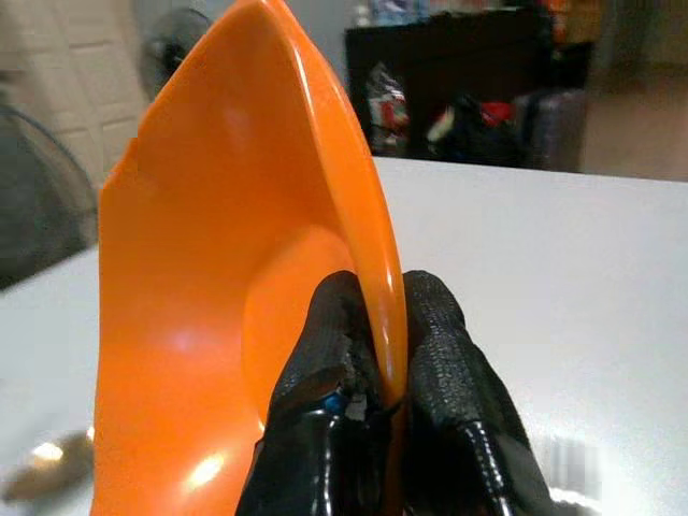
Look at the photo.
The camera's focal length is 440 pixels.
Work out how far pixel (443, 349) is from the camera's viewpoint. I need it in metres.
0.064

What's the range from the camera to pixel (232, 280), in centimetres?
17.9

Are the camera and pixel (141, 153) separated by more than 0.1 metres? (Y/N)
Y

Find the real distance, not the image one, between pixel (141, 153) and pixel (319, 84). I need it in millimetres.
111

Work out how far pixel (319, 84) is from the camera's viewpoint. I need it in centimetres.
7.7

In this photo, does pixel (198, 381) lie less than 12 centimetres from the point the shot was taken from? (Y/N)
N

